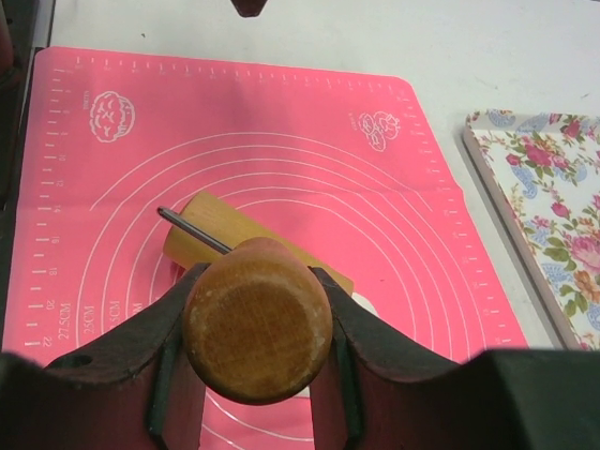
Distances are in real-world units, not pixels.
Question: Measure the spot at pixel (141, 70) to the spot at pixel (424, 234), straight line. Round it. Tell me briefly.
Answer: Estimated: 24 centimetres.

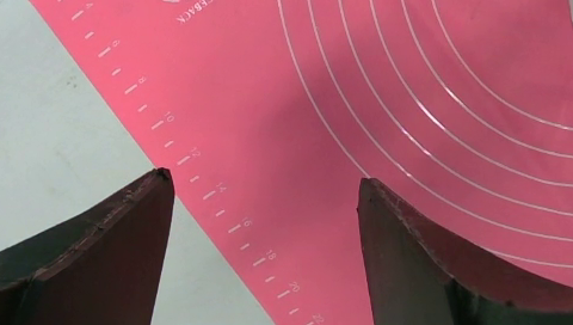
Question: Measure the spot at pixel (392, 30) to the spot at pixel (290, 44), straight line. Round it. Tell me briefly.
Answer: Estimated: 4 centimetres.

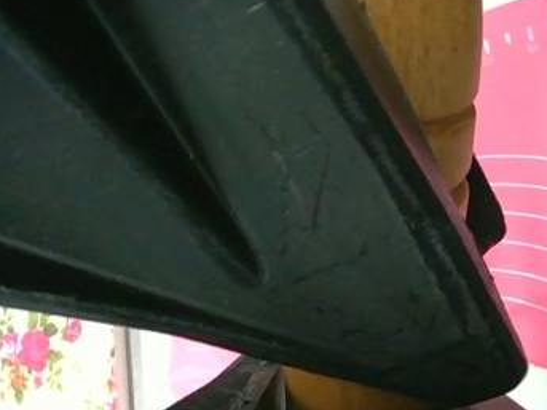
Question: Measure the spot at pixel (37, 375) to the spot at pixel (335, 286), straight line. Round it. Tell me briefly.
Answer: Estimated: 36 centimetres.

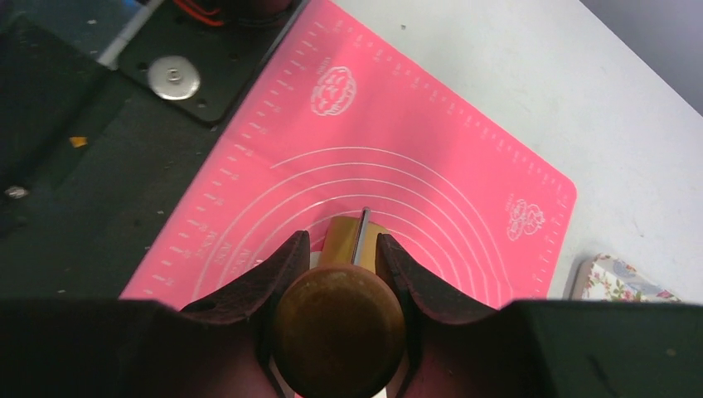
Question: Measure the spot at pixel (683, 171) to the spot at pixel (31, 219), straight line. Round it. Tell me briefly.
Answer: Estimated: 61 centimetres.

